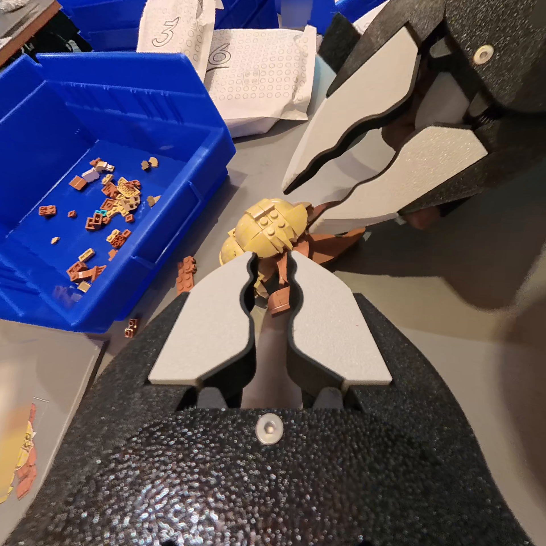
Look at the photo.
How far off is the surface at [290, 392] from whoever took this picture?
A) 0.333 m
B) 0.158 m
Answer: B
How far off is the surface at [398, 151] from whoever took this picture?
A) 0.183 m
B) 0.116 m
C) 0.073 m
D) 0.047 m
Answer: B
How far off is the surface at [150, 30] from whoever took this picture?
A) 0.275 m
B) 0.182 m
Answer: A
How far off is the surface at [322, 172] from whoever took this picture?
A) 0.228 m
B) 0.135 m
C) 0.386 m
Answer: A
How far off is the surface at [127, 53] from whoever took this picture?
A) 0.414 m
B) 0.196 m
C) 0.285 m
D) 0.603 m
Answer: B
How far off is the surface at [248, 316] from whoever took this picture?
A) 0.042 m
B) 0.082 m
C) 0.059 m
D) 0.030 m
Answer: B
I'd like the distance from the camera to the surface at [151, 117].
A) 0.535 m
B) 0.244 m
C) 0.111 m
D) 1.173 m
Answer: B
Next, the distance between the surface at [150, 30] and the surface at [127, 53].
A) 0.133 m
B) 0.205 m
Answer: A
